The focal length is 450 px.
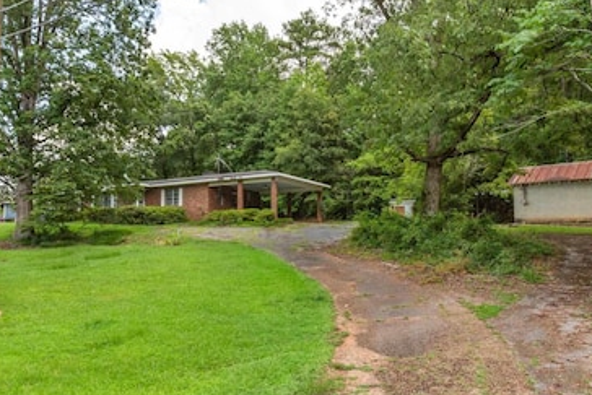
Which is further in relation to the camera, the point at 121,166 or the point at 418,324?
the point at 121,166

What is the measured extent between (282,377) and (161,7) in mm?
16928

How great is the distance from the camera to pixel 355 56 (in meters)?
12.9

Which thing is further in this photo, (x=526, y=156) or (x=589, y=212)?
(x=589, y=212)

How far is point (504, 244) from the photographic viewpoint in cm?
1032

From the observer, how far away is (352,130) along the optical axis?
1530cm

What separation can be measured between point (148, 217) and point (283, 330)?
779 inches

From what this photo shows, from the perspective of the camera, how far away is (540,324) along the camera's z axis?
596cm

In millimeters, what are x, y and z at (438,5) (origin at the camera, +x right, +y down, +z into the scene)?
(2868, -3800, 8935)

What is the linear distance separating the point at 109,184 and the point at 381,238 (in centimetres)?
1024

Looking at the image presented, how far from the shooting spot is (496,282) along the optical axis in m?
8.66

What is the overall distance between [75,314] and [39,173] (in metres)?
11.1

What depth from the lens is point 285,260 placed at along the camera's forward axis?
1213 centimetres

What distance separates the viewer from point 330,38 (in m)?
17.5

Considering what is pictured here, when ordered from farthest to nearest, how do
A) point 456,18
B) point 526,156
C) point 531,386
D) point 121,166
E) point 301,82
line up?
1. point 301,82
2. point 121,166
3. point 526,156
4. point 456,18
5. point 531,386

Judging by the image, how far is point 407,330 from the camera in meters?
5.99

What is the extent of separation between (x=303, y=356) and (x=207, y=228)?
53.9 ft

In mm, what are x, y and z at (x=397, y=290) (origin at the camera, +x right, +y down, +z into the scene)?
(1977, 1785, 8491)

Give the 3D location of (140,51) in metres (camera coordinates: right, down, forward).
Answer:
(-5.77, -5.50, 17.87)

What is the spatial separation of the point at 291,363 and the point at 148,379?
1.42 meters

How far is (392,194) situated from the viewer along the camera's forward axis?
2272 centimetres

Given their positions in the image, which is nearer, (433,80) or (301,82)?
(433,80)

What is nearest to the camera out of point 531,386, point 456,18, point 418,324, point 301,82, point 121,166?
point 531,386
